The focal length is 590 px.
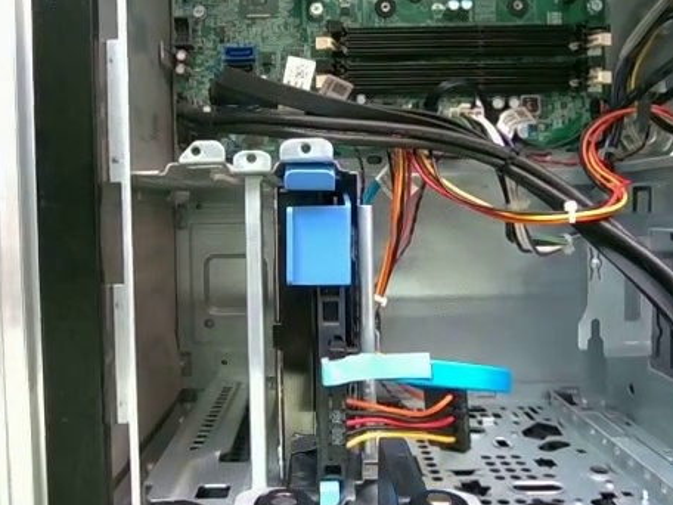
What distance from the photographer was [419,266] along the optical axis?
1.153ft

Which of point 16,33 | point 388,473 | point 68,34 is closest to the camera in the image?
point 388,473

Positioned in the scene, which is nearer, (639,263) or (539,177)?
(639,263)

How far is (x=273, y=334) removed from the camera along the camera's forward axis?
0.650 feet

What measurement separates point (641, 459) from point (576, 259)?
123 mm

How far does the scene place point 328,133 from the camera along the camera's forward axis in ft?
0.844

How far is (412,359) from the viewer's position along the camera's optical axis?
18.8 cm

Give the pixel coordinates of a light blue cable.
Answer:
[418,372]

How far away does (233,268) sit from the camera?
346 mm

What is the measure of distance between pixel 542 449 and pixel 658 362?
0.078 metres

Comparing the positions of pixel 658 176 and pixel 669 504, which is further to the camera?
pixel 658 176

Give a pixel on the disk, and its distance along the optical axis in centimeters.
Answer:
[321,358], 19.7 centimeters

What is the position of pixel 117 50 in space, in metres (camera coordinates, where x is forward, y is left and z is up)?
(0.175, 0.068, 0.062)

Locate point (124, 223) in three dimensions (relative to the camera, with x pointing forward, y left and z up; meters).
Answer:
(0.181, 0.067, 0.009)

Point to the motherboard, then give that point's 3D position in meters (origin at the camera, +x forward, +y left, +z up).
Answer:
(434,2), at (0.325, -0.055, 0.141)

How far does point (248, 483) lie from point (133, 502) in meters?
0.042

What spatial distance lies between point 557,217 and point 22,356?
31.2 cm

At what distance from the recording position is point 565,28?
1.060 feet

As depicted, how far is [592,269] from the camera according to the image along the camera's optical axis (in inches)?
11.61

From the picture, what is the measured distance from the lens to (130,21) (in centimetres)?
25.6
